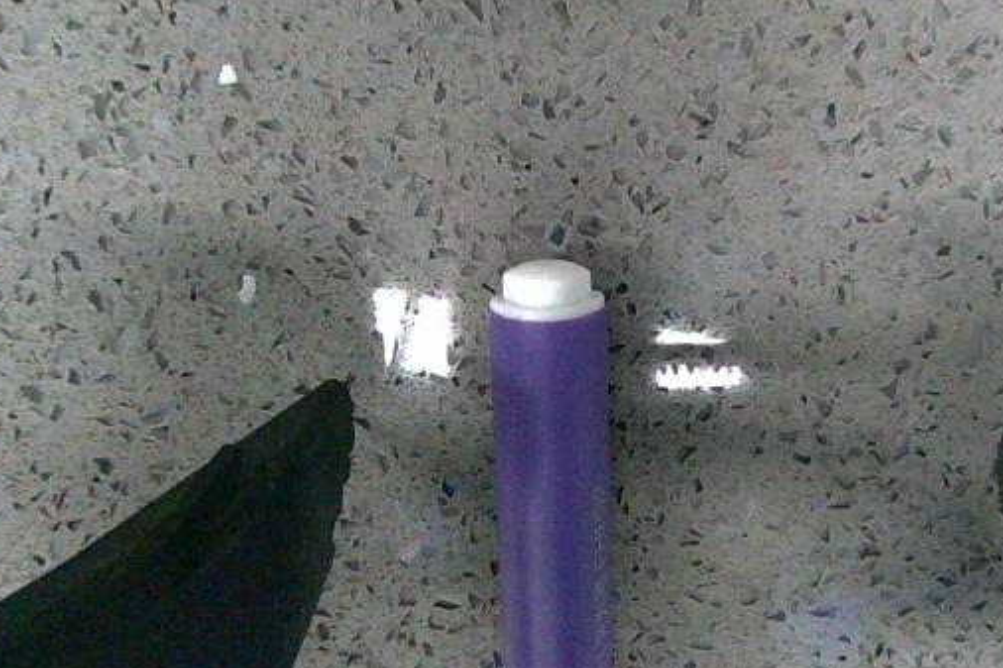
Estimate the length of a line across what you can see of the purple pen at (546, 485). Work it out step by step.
Actual span ~ 1.5 cm
Edge pixels: (497, 487), (608, 484)
Span in pixels = sqrt((608 - 497)**2 + (487 - 484)**2) = 111 px
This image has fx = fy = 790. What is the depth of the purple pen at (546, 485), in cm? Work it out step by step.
Distance = focal length * actual span / span in pixels = 790 * 1.5 / 111 = 10.7 cm
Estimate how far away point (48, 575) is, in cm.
6.9
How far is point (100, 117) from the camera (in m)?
0.108
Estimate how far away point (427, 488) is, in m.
0.117
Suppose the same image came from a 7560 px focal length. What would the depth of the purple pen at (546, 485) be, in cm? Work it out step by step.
Distance = focal length * actual span / span in pixels = 7560 * 1.5 / 111 = 102.2 cm
